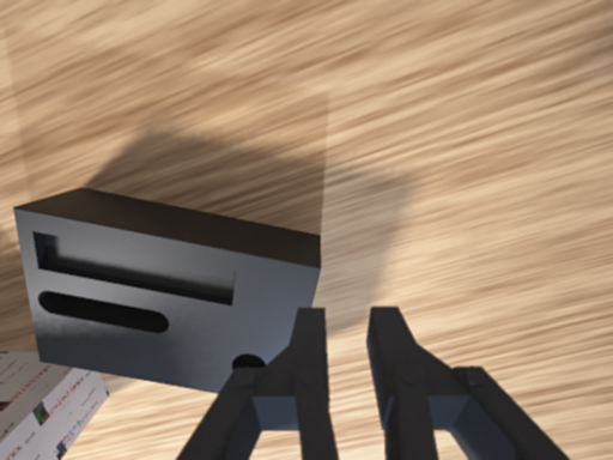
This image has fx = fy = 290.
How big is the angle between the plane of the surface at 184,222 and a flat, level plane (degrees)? approx. 90 deg
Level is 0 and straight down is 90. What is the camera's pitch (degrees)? approx. 69 deg
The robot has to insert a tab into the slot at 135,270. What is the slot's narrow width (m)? approx. 0.024 m
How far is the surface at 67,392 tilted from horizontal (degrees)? approx. 90 deg
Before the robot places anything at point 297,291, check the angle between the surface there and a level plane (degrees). approx. 0 deg
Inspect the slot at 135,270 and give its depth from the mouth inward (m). approx. 0.007 m
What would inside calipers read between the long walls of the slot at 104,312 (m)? approx. 0.017 m
